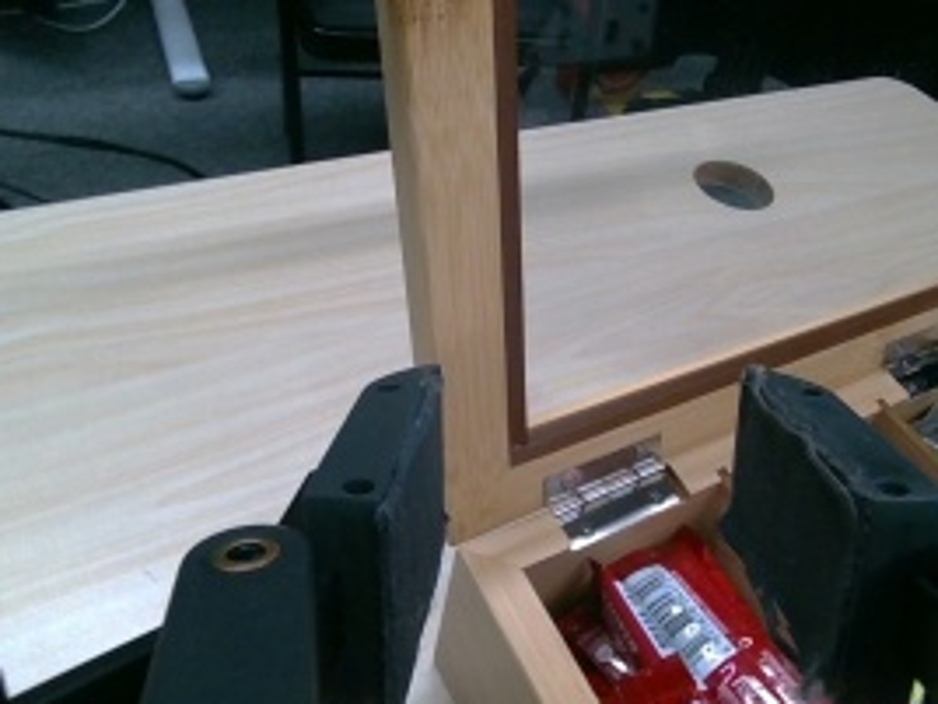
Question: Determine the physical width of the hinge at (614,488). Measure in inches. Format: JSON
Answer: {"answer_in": 0.7}

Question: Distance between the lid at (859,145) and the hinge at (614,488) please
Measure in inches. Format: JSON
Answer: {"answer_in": 4.7}

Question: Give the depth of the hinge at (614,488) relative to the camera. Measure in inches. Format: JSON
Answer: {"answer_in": 8.1}

